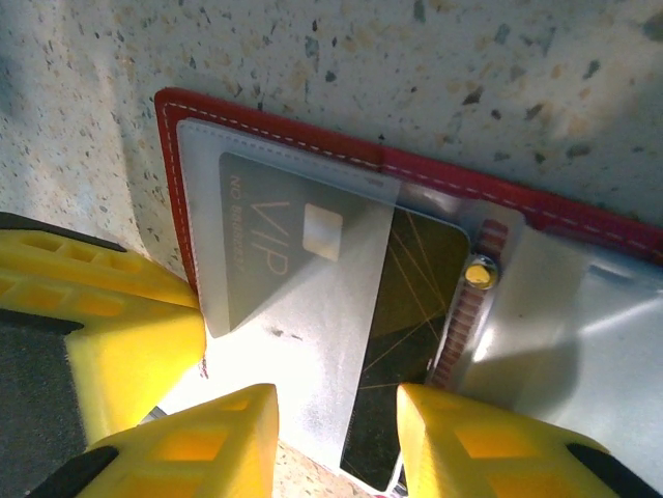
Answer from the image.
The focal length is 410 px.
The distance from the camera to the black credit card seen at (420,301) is 79 millimetres.
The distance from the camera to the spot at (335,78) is 73 millimetres.
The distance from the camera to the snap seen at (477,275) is 70 millimetres.
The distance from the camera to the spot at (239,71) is 84 millimetres.
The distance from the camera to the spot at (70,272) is 114 millimetres.
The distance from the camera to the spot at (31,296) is 93 millimetres.
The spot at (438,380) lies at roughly 85 millimetres from the camera.
